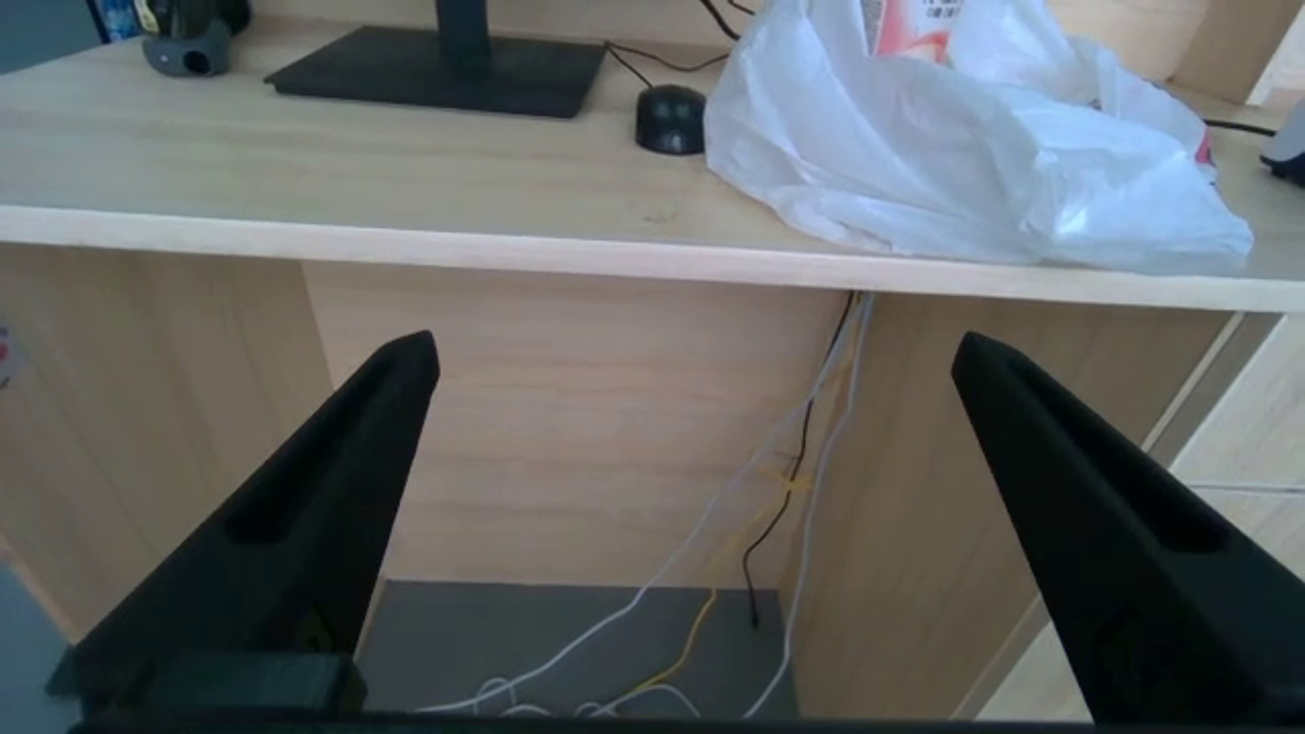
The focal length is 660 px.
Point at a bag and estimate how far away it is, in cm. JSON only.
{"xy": [959, 143], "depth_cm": 27.4}
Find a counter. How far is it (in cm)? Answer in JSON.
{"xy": [510, 184], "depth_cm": 37.8}
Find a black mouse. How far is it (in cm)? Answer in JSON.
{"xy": [669, 119], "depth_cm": 42.9}
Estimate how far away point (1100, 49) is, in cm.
43.4
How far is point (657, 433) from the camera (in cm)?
100.2
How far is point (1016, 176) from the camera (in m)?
0.251
